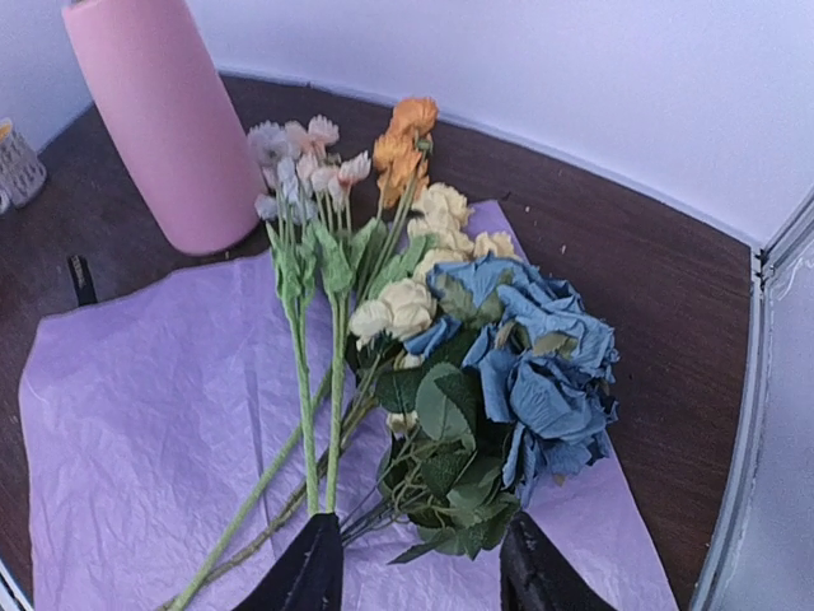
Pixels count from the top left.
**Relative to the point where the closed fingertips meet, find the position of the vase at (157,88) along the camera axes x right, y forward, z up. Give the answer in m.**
-0.189, 0.158, 0.211

